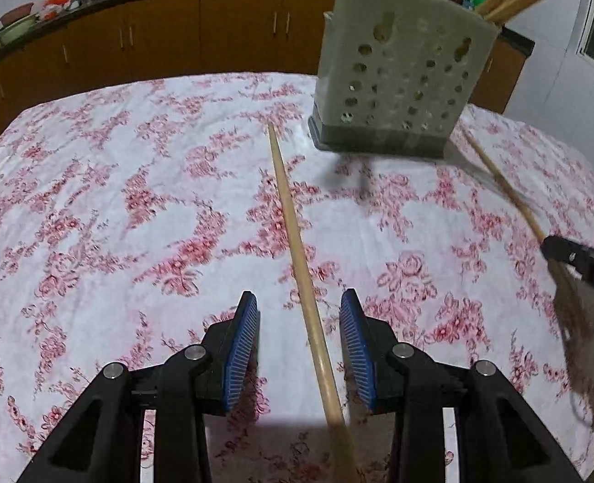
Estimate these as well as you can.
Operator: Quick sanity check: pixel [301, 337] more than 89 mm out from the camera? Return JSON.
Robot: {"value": true}
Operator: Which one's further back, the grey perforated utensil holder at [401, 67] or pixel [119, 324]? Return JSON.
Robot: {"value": "grey perforated utensil holder at [401, 67]"}
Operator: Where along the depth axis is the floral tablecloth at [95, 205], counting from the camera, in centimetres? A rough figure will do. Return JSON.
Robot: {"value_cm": 16}
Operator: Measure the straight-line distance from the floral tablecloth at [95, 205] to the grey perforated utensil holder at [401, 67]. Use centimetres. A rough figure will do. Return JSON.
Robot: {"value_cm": 24}
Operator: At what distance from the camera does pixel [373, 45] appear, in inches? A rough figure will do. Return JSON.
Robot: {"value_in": 6}
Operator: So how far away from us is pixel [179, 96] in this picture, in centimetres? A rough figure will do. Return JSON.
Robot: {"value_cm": 27}
